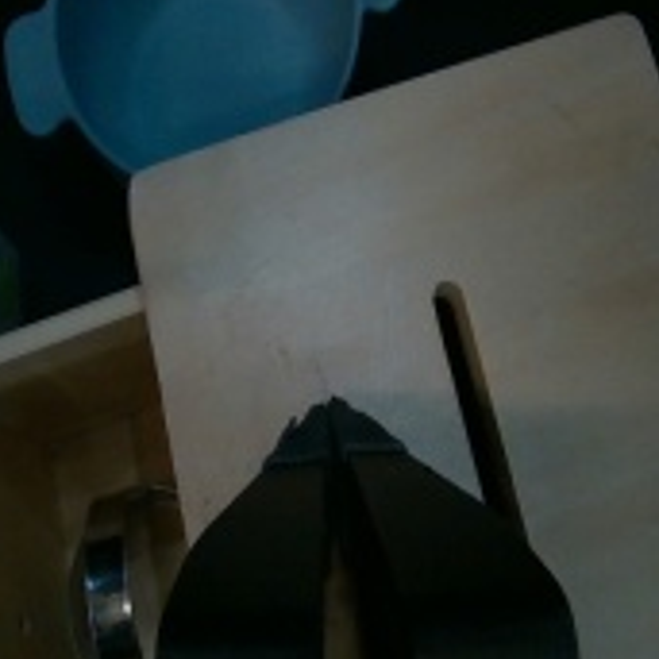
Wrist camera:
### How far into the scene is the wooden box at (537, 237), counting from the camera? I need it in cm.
14.1 cm

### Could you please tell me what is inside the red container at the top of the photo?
The container is blue, and it looks empty.

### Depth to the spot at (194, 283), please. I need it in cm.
13.4 cm

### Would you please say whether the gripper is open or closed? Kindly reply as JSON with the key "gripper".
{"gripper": "closed"}

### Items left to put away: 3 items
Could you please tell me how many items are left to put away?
3 items

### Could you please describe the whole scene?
A dark gripper points down over a pale wooden board with a long slot in it. A blue pan-like container with side handles sits beyond the board on a dark surface. At the lower left is part of an open wooden compartment with a shiny metallic object inside, and the lighting is dim.

